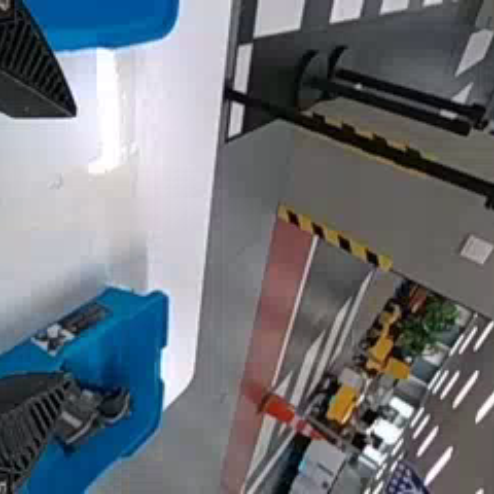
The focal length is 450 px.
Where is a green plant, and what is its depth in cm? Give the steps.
Position in the image: (427, 324)
Opposite edges: (414, 313), (440, 339)
Apparent size = √((440 − 414)² + (339 − 313)²) = 37 px
Physical size ≈ 84.4 cm
Distance = focal length × physical size / apparent size = 450 × 84.4 / 37 = 1026.5 cm
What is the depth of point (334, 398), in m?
8.11
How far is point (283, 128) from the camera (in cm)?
249.7
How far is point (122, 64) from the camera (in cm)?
44.8
